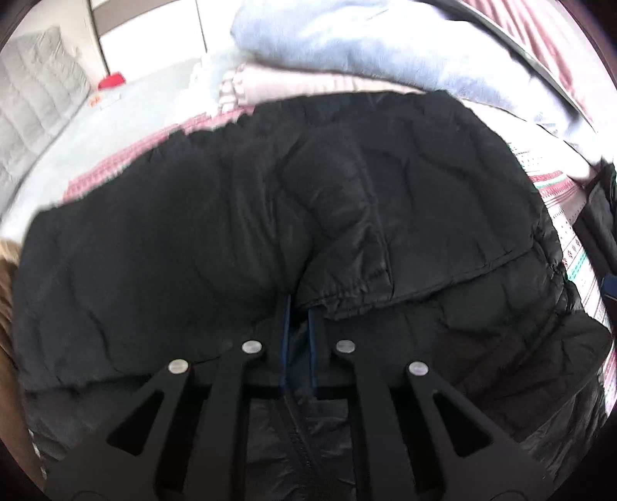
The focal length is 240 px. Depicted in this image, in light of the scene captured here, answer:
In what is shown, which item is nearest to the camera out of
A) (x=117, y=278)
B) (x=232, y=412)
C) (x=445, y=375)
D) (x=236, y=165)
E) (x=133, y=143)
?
(x=232, y=412)

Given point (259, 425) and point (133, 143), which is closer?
point (259, 425)

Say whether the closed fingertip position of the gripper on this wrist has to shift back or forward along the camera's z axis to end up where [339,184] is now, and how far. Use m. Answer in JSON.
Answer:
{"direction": "forward", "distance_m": 0.034}

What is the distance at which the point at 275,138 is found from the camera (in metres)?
0.21

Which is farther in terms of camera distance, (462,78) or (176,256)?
(462,78)

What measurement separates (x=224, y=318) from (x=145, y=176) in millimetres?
188

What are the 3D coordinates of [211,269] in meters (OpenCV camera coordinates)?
(-0.058, 0.016, 0.148)

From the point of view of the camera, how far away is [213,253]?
0.507 ft

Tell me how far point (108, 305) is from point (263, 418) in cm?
14.1

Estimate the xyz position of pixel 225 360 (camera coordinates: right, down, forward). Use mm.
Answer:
(-25, 38, 70)

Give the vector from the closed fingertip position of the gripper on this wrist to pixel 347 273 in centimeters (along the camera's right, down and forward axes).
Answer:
(2.8, -1.9, 0.3)

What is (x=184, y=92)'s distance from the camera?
41.3 cm

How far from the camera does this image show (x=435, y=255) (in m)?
0.14

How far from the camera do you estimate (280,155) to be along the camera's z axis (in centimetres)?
19.7

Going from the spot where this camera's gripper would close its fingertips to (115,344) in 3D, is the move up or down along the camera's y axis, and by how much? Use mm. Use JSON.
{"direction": "down", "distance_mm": 40}

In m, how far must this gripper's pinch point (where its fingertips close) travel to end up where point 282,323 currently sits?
0.03

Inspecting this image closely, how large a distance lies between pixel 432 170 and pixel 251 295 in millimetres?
177

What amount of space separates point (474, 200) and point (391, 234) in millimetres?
93

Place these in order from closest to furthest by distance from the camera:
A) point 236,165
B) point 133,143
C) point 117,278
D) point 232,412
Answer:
point 232,412, point 117,278, point 236,165, point 133,143

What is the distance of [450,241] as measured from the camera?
0.473 ft

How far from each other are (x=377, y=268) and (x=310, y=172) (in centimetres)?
8.8

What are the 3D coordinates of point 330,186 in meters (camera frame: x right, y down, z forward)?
(0.022, -0.042, 0.165)

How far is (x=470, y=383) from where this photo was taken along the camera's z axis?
9.7 centimetres

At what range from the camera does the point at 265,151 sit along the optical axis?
201mm

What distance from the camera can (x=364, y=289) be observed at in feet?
0.43

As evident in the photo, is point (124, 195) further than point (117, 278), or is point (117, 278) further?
point (124, 195)

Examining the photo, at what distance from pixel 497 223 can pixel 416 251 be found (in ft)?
0.31
